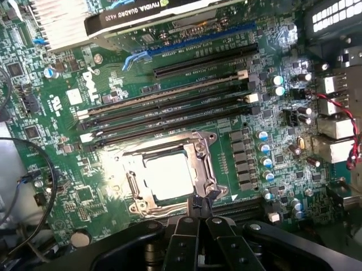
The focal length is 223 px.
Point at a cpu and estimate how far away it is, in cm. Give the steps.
Location: (167, 175)
Edges: (146, 183), (189, 172)
Span in pixels = sqrt((189 - 146)^2 + (183 - 172)^2) = 44 px
Actual span: about 4.3 cm
Depth = focal length * actual span / span in pixels = 223 * 4.3 / 44 = 21.8 cm
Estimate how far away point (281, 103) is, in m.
0.200
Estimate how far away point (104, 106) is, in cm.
20.3
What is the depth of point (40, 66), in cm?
19.9
